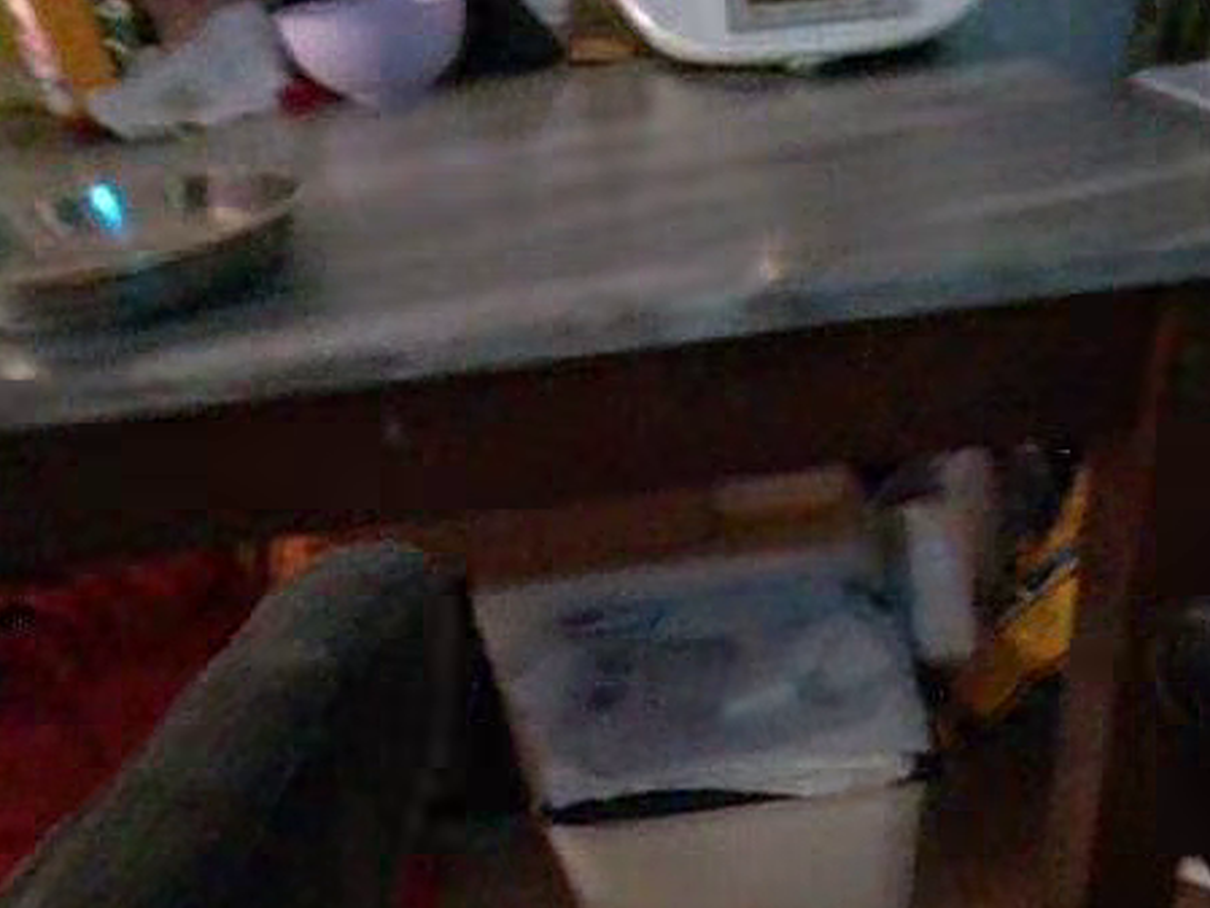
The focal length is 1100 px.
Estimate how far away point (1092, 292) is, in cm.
44.5
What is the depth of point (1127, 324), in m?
0.46
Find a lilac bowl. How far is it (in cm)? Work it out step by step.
Pixel: (375, 47)
Edge pixels: (292, 57), (459, 43)
Size in the image = √((459 - 292)² + (57 - 43)²) = 168 px
Physical size ≈ 12.0 cm
Distance = focal length · physical size / size in the image = 1100 · 12.0 / 168 = 78.6 cm
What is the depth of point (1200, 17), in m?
0.91
